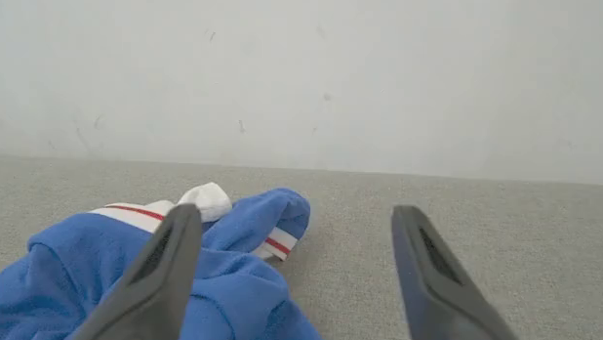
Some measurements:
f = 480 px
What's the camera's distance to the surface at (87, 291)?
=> About 27.2 centimetres
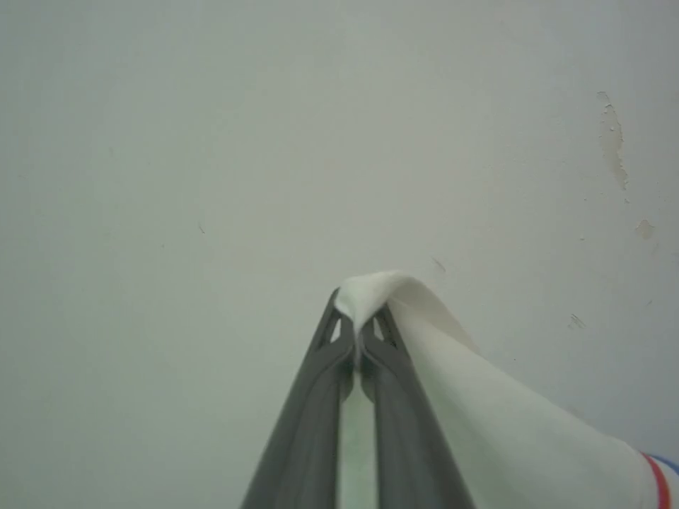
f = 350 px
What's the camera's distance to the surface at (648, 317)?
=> About 25.2 centimetres
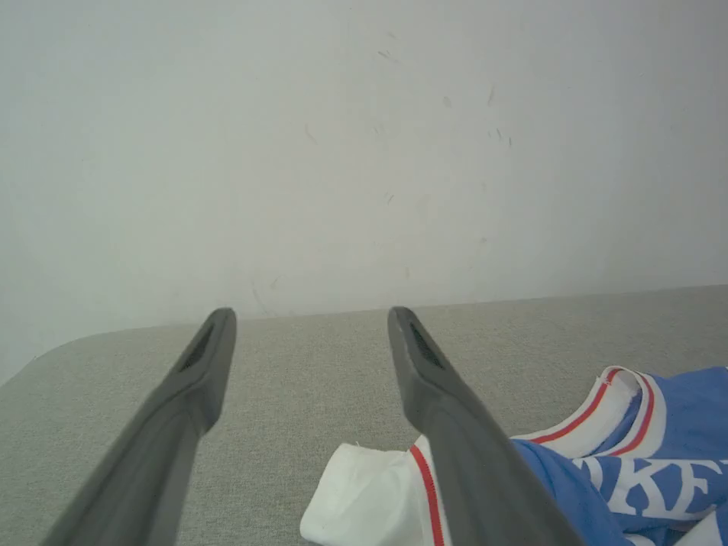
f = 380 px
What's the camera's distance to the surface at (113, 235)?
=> About 57.3 centimetres
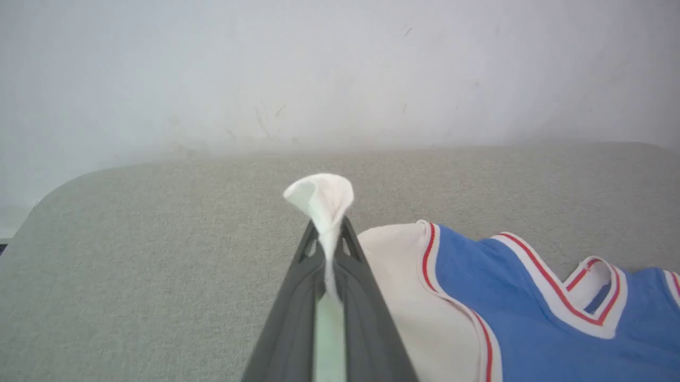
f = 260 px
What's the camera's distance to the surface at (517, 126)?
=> About 53.4 centimetres
